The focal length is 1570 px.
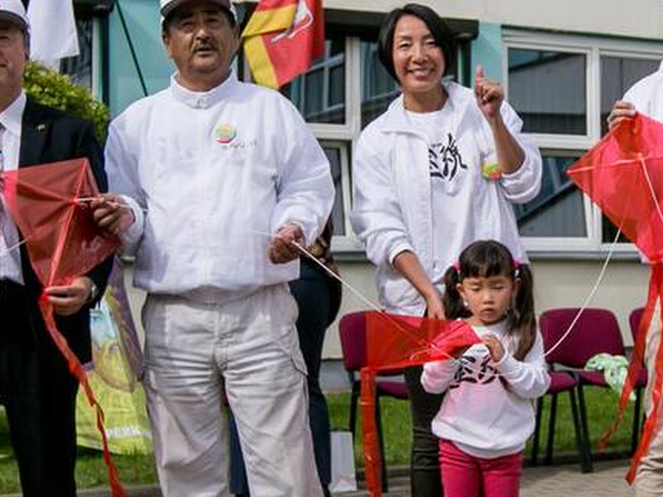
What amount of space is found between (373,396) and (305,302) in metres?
2.47

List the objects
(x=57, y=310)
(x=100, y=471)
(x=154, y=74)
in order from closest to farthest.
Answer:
(x=57, y=310) → (x=100, y=471) → (x=154, y=74)

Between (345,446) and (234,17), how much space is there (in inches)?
153

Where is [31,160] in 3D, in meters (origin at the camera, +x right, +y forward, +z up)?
(-1.05, 5.65, 0.30)

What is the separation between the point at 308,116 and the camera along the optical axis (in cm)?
1629

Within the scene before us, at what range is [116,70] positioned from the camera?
1500cm

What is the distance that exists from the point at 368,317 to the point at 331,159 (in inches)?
418

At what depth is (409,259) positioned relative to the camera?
580cm

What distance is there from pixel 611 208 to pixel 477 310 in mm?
665

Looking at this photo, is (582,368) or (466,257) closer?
(466,257)

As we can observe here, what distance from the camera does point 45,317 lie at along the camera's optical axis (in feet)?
18.1

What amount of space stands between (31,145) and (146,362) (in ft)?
2.85

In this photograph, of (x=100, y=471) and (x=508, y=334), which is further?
(x=100, y=471)

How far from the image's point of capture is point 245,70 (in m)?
13.5

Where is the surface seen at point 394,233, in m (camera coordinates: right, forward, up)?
(0.24, 5.87, 0.06)

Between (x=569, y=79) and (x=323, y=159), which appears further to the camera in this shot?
(x=569, y=79)

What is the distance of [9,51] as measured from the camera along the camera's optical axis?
5.68 m

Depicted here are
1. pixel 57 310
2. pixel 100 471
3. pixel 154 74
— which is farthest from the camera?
pixel 154 74

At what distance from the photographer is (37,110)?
5.81 meters

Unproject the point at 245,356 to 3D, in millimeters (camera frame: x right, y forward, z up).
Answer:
(-306, 5655, -386)

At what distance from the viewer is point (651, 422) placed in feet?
19.1

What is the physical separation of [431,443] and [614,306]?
1160 cm

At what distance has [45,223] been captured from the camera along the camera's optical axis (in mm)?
5490
